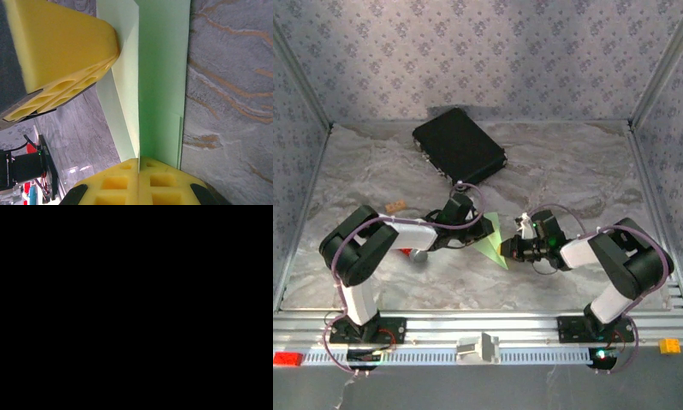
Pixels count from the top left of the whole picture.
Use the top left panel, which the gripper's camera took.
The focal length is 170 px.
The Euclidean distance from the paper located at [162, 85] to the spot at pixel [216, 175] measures 0.045 m.
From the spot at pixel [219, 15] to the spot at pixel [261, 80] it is 0.028 m.
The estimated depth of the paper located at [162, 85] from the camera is 0.083 m.
